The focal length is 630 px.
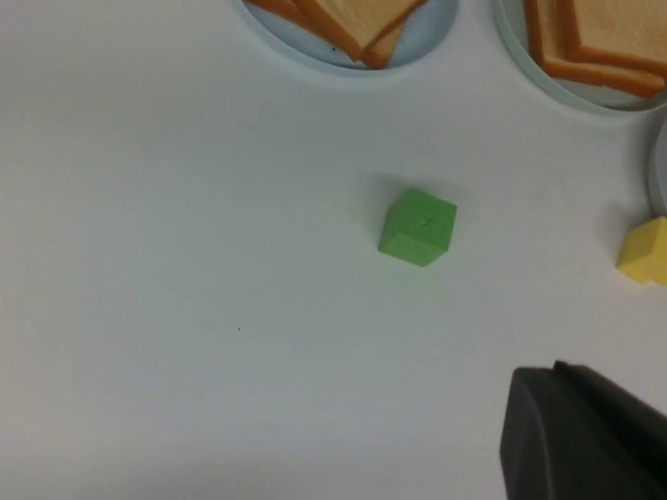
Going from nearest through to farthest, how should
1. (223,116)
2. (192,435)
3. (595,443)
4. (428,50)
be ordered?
(595,443), (192,435), (223,116), (428,50)

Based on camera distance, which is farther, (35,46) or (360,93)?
(360,93)

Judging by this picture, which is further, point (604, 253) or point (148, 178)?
point (604, 253)

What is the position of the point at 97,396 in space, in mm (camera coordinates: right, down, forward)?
(-126, 79, 332)

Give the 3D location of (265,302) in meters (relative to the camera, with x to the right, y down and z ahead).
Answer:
(-0.042, 0.032, 0.379)

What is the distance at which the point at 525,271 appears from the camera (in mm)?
449

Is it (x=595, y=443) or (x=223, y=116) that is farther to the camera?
(x=223, y=116)

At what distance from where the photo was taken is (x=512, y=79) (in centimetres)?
50.8

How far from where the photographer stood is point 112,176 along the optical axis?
0.375 metres

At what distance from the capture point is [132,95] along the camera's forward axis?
397mm

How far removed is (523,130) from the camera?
1.618 ft

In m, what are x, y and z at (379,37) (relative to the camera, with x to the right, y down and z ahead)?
(0.031, -0.148, 0.440)

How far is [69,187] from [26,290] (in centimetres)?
6.6

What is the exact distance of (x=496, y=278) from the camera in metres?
0.439

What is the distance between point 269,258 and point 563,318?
0.698 ft

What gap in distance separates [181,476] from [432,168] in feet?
0.868

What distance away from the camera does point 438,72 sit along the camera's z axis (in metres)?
0.486

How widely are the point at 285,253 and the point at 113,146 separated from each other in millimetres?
124

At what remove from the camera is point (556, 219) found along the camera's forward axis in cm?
47.4

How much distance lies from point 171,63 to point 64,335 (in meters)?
0.191

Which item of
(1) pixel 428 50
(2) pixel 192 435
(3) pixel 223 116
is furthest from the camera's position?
(1) pixel 428 50

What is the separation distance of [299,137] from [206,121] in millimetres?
64

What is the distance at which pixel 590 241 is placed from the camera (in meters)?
0.478
